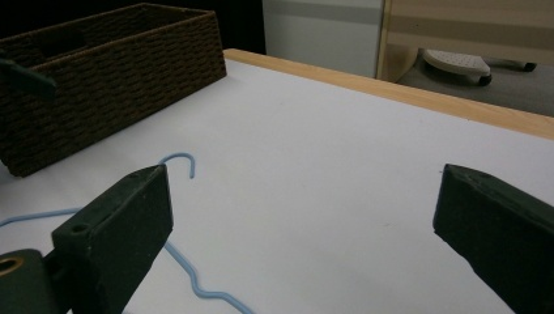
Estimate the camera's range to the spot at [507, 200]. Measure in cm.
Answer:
Roughly 7.1 cm.
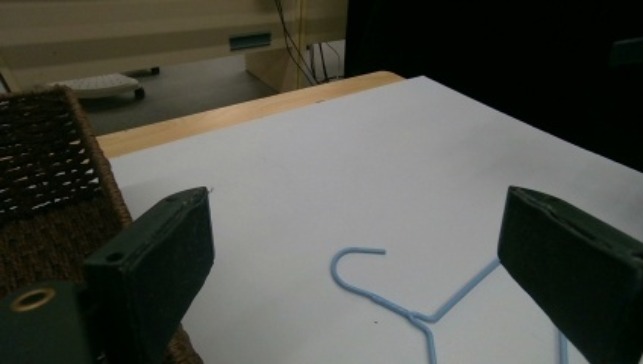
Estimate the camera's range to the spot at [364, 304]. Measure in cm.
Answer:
Roughly 27.3 cm.
